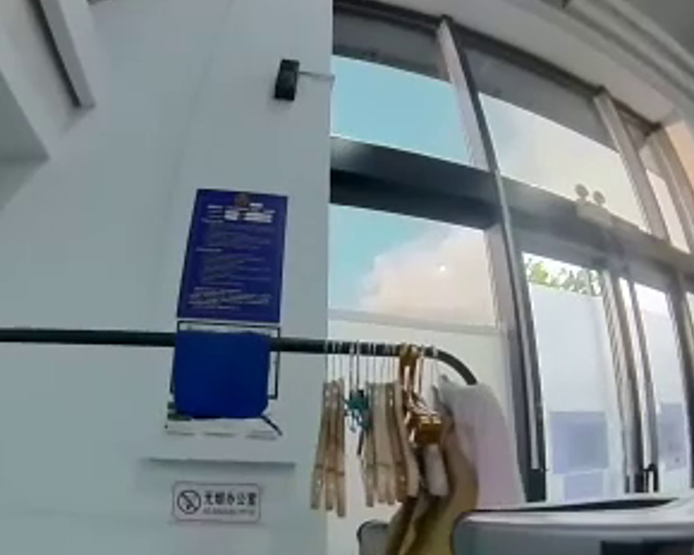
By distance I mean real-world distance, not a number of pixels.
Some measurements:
The Euclidean distance from pixel 594,328 to pixel 403,216 measures 1.19 meters.
The estimated depth of pixel 520,96 from the camera is 2.62 meters.
From pixel 266,116 to pixel 429,238 it is 0.88 meters.
Pixel 520,96 lies at a distance from pixel 587,324 of about 1.81 meters.
Along the camera's viewing axis, pixel 594,328 is 1.76 meters out.
Along the camera's viewing axis, pixel 539,462 is 1.25 meters out.
The camera sees pixel 429,238 at a depth of 1.74 meters.
Along the viewing axis, pixel 587,324 lies beyond pixel 266,116 by 0.39 meters.
